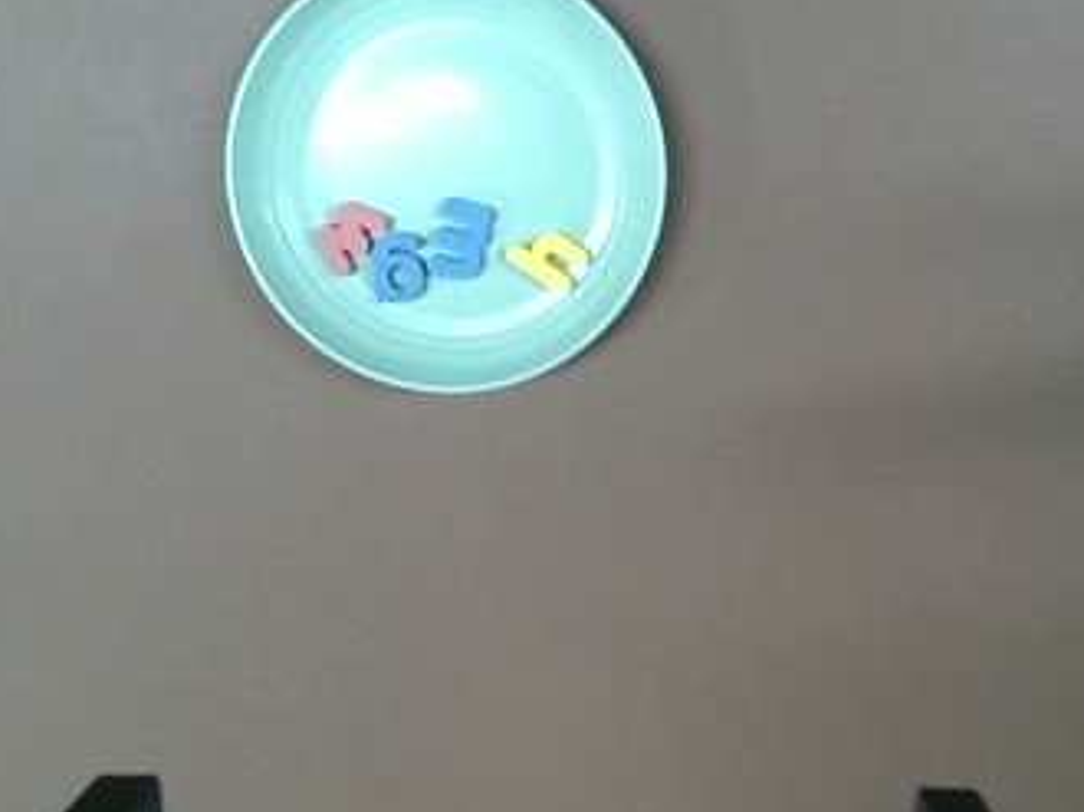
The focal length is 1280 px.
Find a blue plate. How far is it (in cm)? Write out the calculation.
Position in the image: (448, 166)
Endpoints: (228, 170), (665, 170)
Span in the image = 665 − 228 = 437 px
Physical span ≈ 19.8 cm
Depth = focal length × physical span ÷ span in the image = 1280 × 19.8 ÷ 437 = 58.0 cm
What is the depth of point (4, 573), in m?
0.640
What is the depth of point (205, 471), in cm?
62.9
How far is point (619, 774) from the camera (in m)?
0.660
